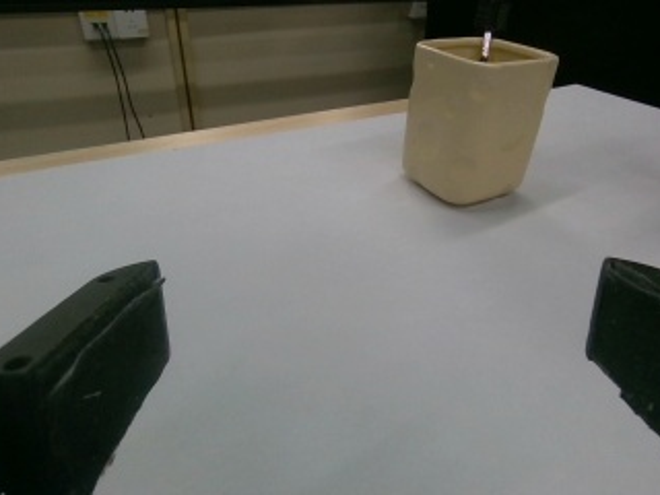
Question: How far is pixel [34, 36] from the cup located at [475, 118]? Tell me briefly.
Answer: Best guess: 132.2 centimeters.

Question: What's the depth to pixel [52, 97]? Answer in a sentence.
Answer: The camera is 126.1 centimeters from pixel [52, 97].

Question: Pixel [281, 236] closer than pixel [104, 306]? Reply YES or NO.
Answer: NO

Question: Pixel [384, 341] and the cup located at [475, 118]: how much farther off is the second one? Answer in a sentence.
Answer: The cup located at [475, 118] is 7.2 centimeters farther back.

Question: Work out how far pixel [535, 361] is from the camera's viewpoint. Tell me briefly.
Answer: Approximately 22.3 centimeters.

